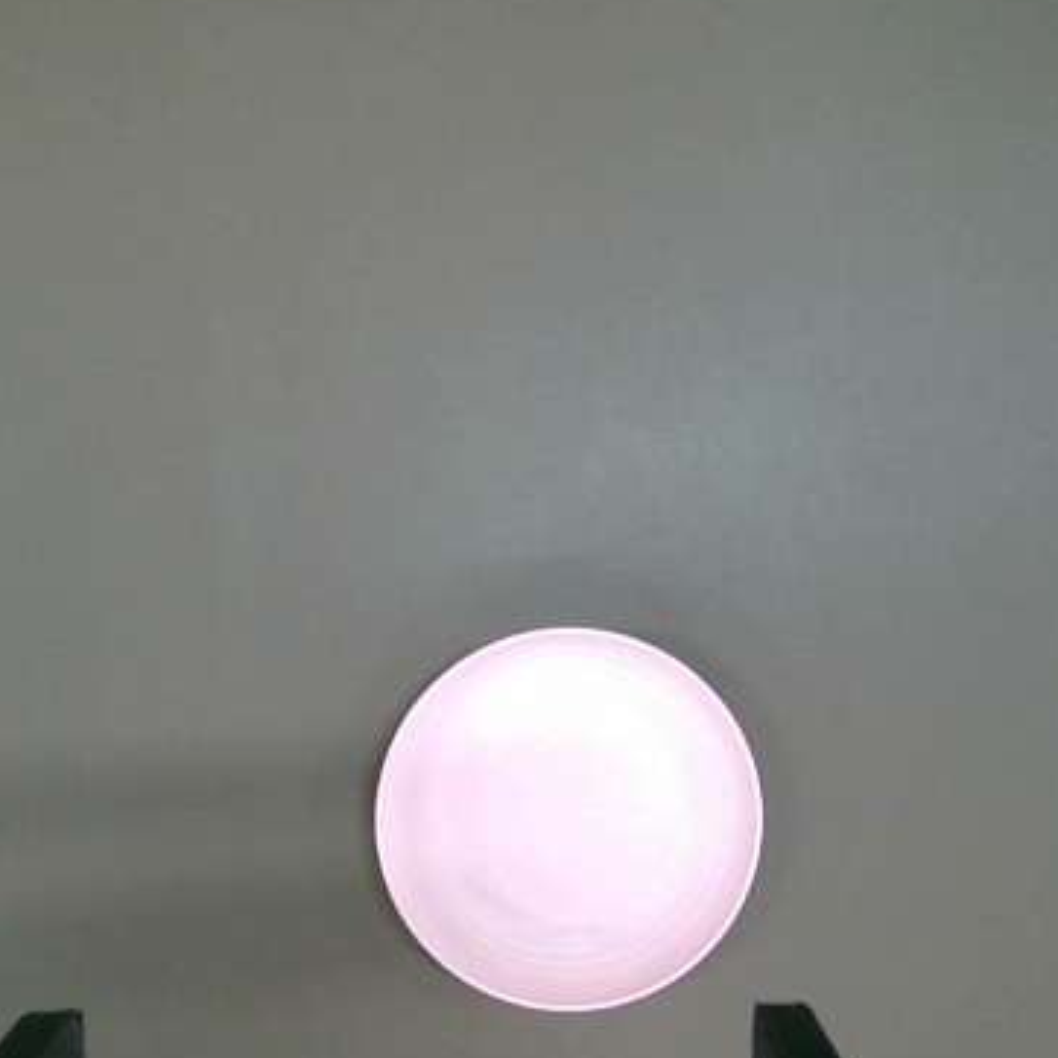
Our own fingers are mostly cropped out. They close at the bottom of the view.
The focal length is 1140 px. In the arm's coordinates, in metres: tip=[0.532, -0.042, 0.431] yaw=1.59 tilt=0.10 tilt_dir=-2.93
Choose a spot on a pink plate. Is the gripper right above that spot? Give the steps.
Pink plate: at (568, 793)
Spot straight below the gripper: (483, 715)
Gap right in the image ~ 0.044 m
Gap up in the image ~ -0.042 m
Image right, in the arm's axes = (cos(yaw), sin(yaw)) = (cos(1.59), sin(1.59)) = (-0.019, 1.000)
Image up, in the arm's axes = (-sin(yaw), cos(yaw)) = (-1.000, -0.019)
Move = gap right * image right + gap up * image up = 0.044 * (-0.019, 1.000) + (-0.042) * (-1.000, -0.019) = (0.041, 0.045) m
Goal = tip + move = (0.532, -0.042) + (0.041, 0.045) = (0.573, 0.003) m
Distance to move = sqrt(0.041**2 + 0.045**2) = 0.061 m
Lined up (within 0.02 m)? 0.061 >= 0.02, so no
